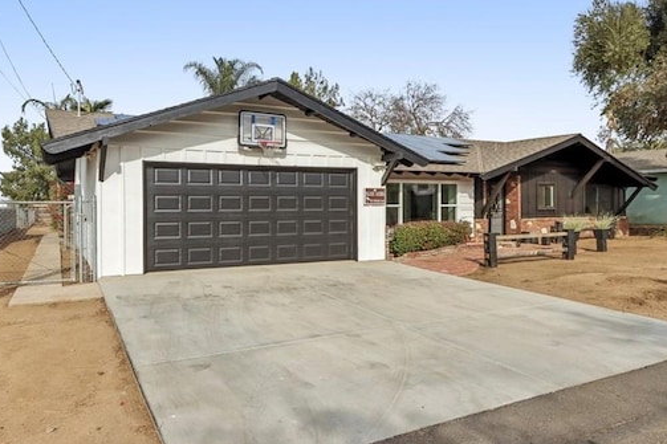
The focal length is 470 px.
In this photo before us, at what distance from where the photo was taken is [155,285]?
8.13 m

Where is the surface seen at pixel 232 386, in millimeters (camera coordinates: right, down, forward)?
(-878, 1423, 4084)

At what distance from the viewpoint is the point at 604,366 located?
4.91 m

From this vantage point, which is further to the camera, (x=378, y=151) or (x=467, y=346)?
(x=378, y=151)

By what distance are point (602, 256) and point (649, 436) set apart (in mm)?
11469

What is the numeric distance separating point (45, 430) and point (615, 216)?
21.3m

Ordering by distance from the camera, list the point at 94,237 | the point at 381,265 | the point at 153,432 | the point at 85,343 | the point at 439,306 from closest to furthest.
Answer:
the point at 153,432, the point at 85,343, the point at 439,306, the point at 94,237, the point at 381,265

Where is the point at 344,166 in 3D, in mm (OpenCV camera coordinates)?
(242, -1354, 11437)

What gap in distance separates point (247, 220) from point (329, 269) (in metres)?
2.09

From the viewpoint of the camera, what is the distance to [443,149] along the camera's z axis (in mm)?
17783

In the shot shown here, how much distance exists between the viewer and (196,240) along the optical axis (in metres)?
9.71

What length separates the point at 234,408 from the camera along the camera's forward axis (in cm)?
365

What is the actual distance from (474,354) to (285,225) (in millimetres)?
6332

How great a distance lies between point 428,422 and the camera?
3.59 metres

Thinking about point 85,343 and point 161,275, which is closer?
point 85,343

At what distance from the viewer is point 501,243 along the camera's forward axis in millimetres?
14191

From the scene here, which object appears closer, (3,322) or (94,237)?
(3,322)

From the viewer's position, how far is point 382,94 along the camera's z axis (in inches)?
1552

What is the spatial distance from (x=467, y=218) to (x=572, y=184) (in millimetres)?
5056

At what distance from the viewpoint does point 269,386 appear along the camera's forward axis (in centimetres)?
411

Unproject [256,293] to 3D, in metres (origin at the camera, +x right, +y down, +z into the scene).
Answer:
(-1.28, 1.18, 7.75)

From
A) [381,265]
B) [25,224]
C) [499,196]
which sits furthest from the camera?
[25,224]

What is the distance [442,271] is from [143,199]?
21.7ft
